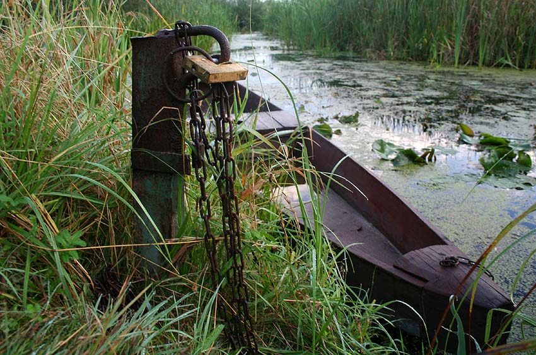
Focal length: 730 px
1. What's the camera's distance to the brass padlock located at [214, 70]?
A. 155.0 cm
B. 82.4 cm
B. 82.4 cm
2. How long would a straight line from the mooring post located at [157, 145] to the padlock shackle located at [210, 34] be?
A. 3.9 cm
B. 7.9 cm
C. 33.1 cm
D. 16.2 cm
D. 16.2 cm
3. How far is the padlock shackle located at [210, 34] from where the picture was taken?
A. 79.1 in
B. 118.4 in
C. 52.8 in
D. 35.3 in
D. 35.3 in
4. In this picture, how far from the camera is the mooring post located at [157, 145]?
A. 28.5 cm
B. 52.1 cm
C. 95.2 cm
C. 95.2 cm
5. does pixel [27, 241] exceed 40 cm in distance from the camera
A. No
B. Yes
B. Yes
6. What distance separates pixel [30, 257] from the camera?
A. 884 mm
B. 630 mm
A. 884 mm
